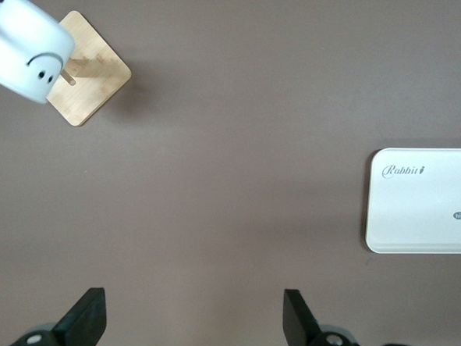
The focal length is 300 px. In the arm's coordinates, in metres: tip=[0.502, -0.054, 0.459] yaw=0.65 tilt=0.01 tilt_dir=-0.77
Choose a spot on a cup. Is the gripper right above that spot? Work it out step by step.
Cup: at (16, 48)
Where the gripper would land: (208, 198)
Error right in the image ≈ -0.192 m
Error up in the image ≈ 0.200 m
Image right, in the arm's axes = (cos(yaw), sin(yaw)) = (cos(0.65), sin(0.65)) = (0.796, 0.605)
Image up, in the arm's axes = (-sin(yaw), cos(yaw)) = (-0.605, 0.796)
Move = error right * image right + error up * image up = -0.192 * (0.796, 0.605) + 0.200 * (-0.605, 0.796) = (-0.274, 0.043) m
Target = tip + move = (0.502, -0.054) + (-0.274, 0.043) = (0.228, -0.011) m
Distance to move = sqrt((-0.274)^2 + 0.043^2) = 0.277 m
Lined up (within 0.02 m)? 0.277 >= 0.02, so no
